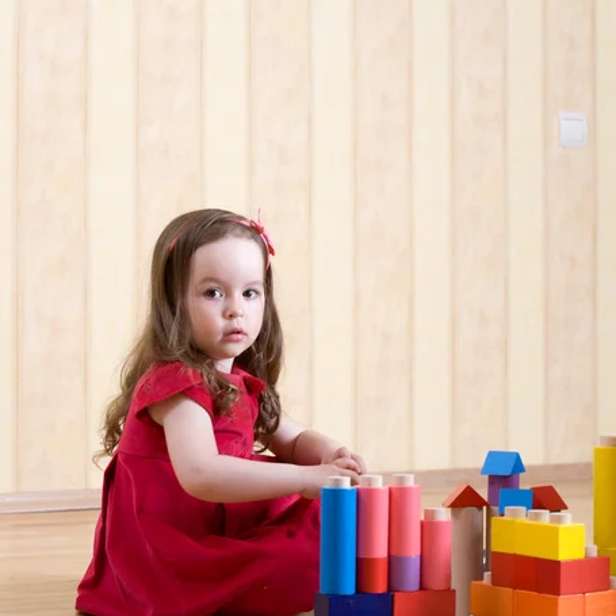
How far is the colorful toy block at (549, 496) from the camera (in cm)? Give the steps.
Endpoints: (532, 506), (568, 506)
True span ≈ 4.3 cm
Span in the image = 568 - 532 = 36 px
Focal length ≈ 2420 px
Depth = focal length * true span / span in the image = 2420 * 4.3 / 36 = 289.1 cm
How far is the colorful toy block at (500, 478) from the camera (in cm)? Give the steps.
Endpoints: (496, 450), (496, 508)
True span ≈ 6.9 cm
Span in the image = 508 - 450 = 58 px
Depth = focal length * true span / span in the image = 2420 * 6.9 / 58 = 287.9 cm
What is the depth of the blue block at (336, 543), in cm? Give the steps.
Endpoints: (338, 476), (338, 595)
True span ≈ 13.2 cm
Span in the image = 595 - 476 = 119 px
Depth = focal length * true span / span in the image = 2420 * 13.2 / 119 = 268.4 cm
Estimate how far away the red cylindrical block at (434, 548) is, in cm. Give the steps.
Endpoints: (436, 507), (436, 590)
True span ≈ 9.3 cm
Span in the image = 590 - 507 = 83 px
Depth = focal length * true span / span in the image = 2420 * 9.3 / 83 = 271.2 cm
